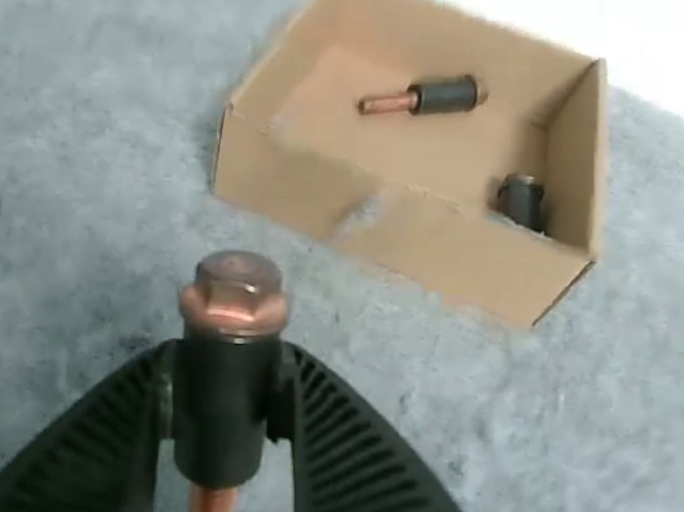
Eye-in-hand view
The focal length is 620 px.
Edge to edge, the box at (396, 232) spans 0.149 metres.
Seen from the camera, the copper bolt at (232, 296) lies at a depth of 0.108 metres.
